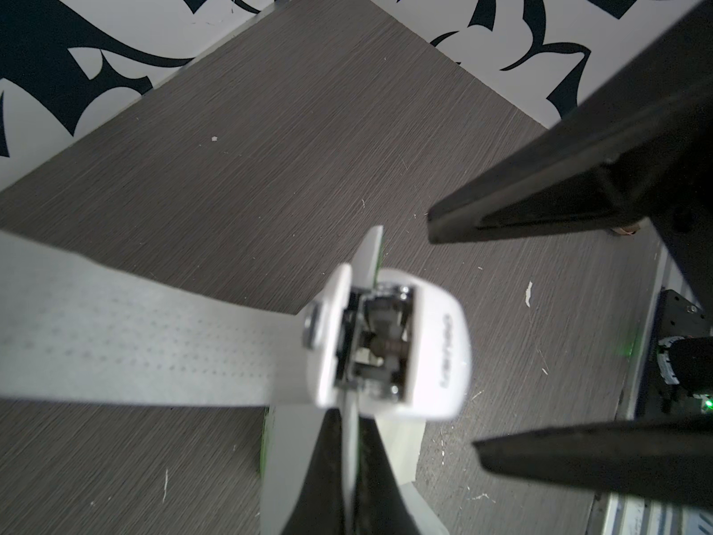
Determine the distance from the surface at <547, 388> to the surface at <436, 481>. approx 0.174 m
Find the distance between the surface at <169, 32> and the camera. Looks like 0.387 m.
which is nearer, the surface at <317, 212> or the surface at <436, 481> Going with the surface at <436, 481>.
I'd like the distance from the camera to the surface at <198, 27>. The depth is 0.418 m.
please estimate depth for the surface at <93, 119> Its depth is about 0.365 m.
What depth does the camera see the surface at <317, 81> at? That's 0.452 m.
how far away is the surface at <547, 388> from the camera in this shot Its depth is about 0.376 m.
